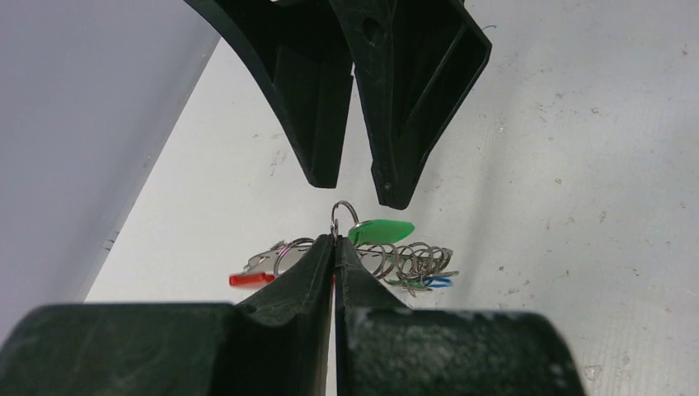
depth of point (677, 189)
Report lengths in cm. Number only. 28.3
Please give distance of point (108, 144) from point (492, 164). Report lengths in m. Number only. 0.514
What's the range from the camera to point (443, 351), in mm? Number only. 31
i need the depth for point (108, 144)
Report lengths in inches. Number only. 20.0
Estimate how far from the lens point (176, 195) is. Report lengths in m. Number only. 0.478
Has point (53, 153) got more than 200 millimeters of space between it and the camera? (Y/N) Y
